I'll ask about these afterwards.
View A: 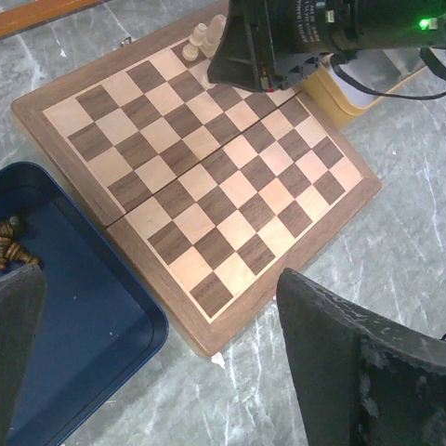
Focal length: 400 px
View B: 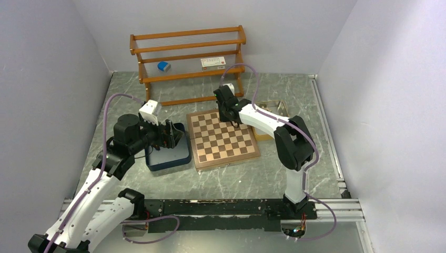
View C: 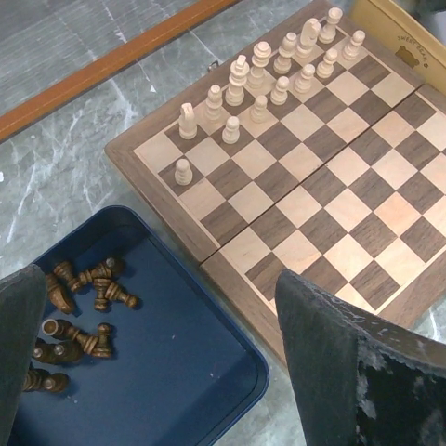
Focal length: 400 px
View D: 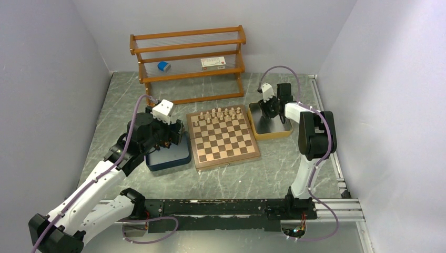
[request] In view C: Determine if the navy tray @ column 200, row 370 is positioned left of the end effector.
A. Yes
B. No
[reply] B.
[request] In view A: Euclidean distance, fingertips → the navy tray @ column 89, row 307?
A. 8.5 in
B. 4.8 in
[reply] A.
